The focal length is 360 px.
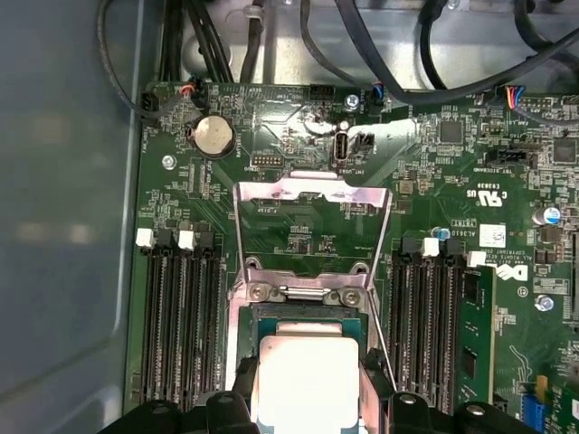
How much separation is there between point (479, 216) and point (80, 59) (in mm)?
195

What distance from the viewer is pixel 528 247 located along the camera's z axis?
0.18m

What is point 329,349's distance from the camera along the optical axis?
0.15 m

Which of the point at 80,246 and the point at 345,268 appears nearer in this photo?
the point at 80,246

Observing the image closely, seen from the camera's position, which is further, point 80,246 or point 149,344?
point 149,344

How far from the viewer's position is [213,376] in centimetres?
18.3

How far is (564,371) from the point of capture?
0.571ft

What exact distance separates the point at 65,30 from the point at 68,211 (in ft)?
0.22

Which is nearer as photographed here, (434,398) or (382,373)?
(382,373)

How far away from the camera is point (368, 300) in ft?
0.59

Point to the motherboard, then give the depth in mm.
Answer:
(289, 136), 189 mm

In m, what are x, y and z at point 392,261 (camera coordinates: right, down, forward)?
(0.053, 0.020, 0.182)

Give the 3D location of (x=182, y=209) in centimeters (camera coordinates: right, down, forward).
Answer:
(-5.6, -0.7, 18.9)

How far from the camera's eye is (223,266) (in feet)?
0.61

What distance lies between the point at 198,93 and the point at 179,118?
0.070 feet

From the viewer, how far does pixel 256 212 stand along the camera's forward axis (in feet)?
0.61

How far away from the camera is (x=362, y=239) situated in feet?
0.61

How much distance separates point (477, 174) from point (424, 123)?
3.8cm

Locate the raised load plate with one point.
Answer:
(312, 190)
